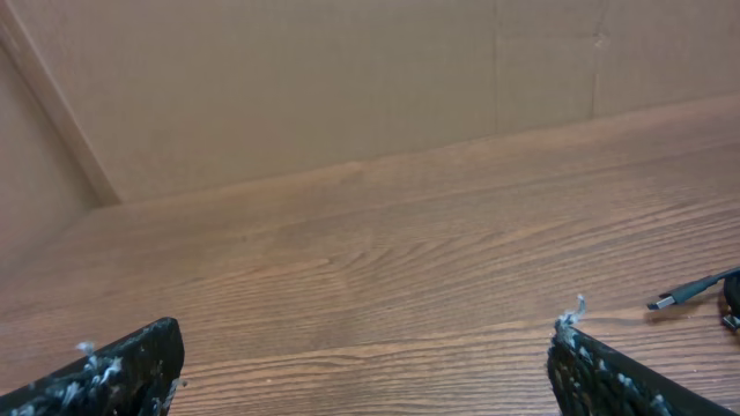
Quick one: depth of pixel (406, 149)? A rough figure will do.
62 cm
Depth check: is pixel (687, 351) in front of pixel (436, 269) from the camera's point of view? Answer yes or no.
Yes
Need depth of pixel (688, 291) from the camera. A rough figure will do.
27 cm
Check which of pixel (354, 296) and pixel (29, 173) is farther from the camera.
Pixel (29, 173)
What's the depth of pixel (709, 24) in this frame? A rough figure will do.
52 cm
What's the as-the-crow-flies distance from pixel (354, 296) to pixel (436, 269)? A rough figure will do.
8 cm
